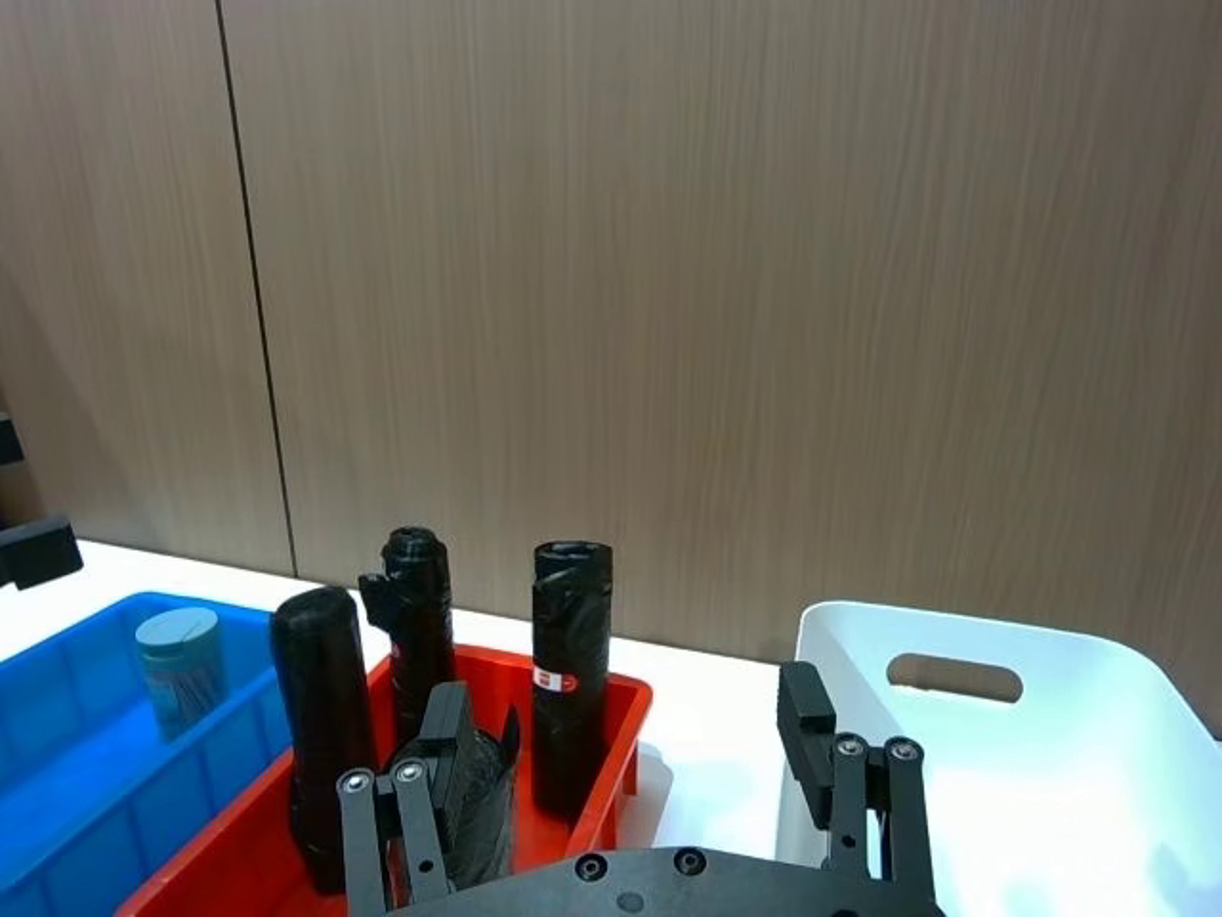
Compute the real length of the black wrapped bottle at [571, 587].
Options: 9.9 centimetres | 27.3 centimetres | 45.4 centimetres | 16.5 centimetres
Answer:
16.5 centimetres
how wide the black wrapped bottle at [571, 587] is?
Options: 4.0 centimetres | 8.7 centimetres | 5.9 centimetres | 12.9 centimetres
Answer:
4.0 centimetres
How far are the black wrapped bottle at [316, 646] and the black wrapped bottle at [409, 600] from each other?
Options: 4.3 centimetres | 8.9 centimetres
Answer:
8.9 centimetres
